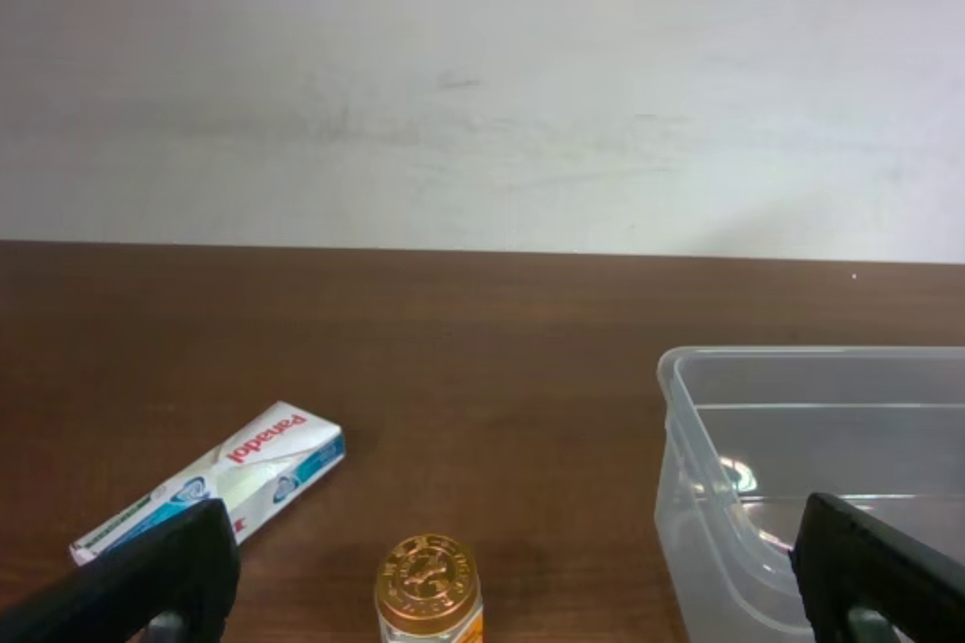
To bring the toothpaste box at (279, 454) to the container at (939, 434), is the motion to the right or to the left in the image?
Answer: right
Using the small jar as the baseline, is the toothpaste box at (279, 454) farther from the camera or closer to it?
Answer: farther
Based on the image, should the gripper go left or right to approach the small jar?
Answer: left
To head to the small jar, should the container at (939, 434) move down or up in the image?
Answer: down
